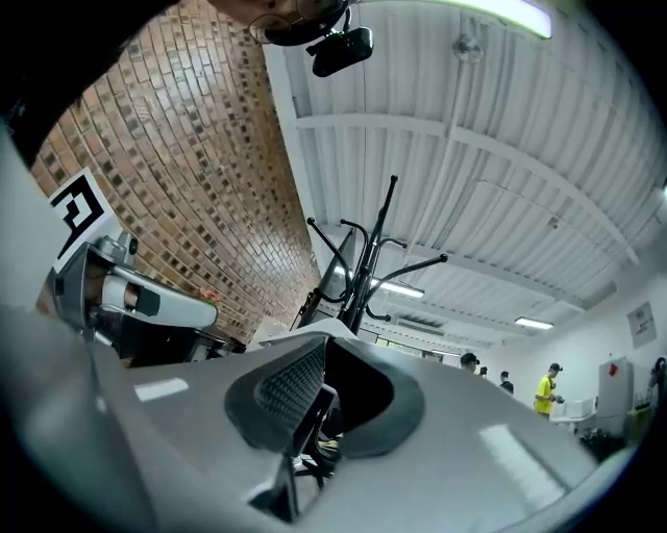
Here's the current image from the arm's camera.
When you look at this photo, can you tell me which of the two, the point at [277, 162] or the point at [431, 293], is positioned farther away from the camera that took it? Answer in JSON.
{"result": "point at [431, 293]"}
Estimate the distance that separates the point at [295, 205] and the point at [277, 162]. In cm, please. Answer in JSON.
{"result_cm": 47}
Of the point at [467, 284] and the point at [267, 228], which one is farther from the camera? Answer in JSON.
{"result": "point at [467, 284]"}
